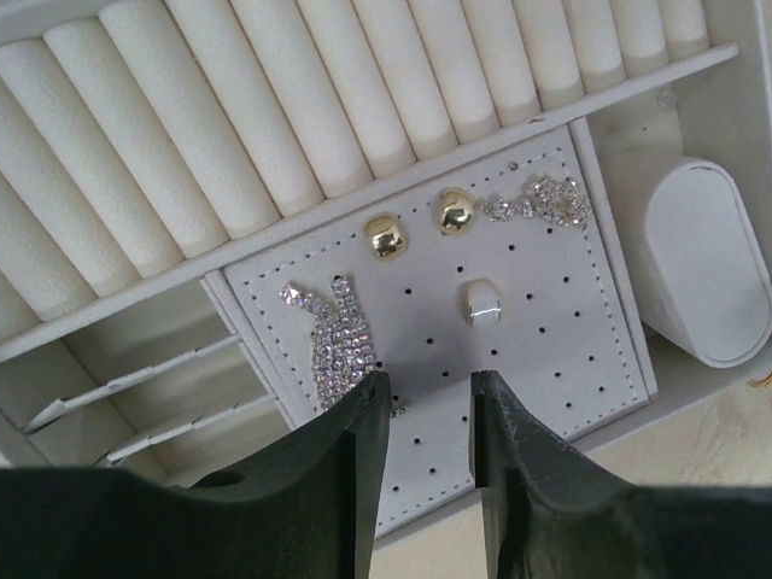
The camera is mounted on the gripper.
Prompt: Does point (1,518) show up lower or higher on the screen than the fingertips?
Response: lower

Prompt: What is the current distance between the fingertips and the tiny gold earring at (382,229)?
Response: around 4.5 cm

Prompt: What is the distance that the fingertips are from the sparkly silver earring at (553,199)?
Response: around 6.2 cm

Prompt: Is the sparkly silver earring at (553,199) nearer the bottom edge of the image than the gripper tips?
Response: no

